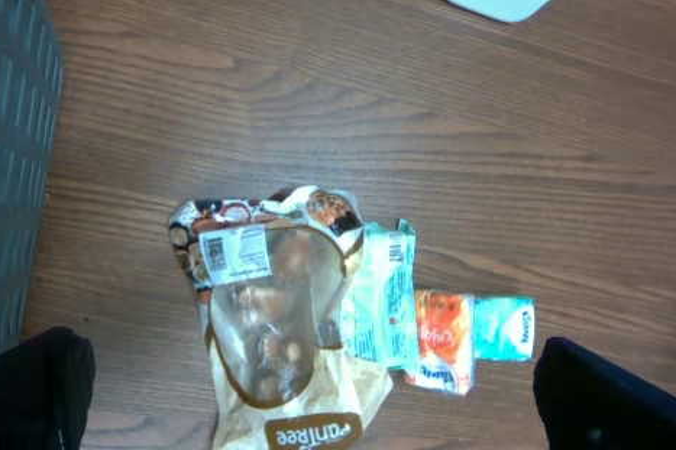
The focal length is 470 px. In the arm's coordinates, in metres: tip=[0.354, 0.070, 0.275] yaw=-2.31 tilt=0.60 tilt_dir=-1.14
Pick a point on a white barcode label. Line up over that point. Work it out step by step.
White barcode label: at (236, 256)
Where the gripper would land: (216, 268)
Error right in the image ≈ 0.013 m
Error up in the image ≈ 0.008 m
Image right, in the arm's axes = (cos(yaw), sin(yaw)) = (cos(-2.31), sin(-2.31)) = (-0.674, -0.739)
Image up, in the arm's axes = (-sin(yaw), cos(yaw)) = (0.739, -0.674)
Move = error right * image right + error up * image up = 0.013 * (-0.674, -0.739) + 0.008 * (0.739, -0.674) = (-0.003, -0.015) m
New position = tip + move = (0.354, 0.070) + (-0.003, -0.015) = (0.351, 0.055) m
Distance to move = sqrt((-0.003)^2 + (-0.015)^2) = 0.015 m
Already lined up (within 0.02 m)? 0.015 < 0.02, so yes
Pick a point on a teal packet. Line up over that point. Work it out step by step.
Teal packet: at (503, 321)
Where the gripper would land: (216, 268)
Error right in the image ≈ 0.241 m
Error up in the image ≈ -0.049 m
Image right, in the arm's axes = (cos(yaw), sin(yaw)) = (cos(-2.31), sin(-2.31)) = (-0.674, -0.739)
Image up, in the arm's axes = (-sin(yaw), cos(yaw)) = (0.739, -0.674)
Move = error right * image right + error up * image up = 0.241 * (-0.674, -0.739) + (-0.049) * (0.739, -0.674) = (-0.199, -0.145) m
New position = tip + move = (0.354, 0.070) + (-0.199, -0.145) = (0.155, -0.075) m
Distance to move = sqrt((-0.199)^2 + (-0.145)^2) = 0.246 m
Already lined up (within 0.02 m)? 0.246 >= 0.02, so no
